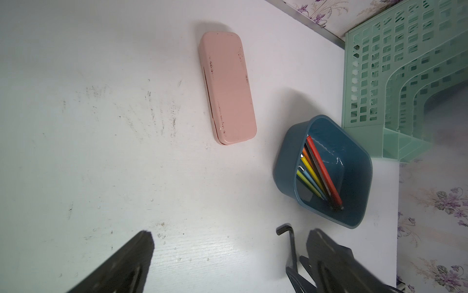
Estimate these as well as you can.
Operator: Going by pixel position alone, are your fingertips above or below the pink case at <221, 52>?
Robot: Below.
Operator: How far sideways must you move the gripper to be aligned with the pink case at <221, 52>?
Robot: 14 millimetres to the left.
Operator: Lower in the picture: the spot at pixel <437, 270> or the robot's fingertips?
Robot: The spot at pixel <437, 270>.
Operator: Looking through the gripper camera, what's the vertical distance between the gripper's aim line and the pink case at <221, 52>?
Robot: 92 millimetres up.
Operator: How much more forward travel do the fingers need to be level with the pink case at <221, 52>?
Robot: 224 millimetres.
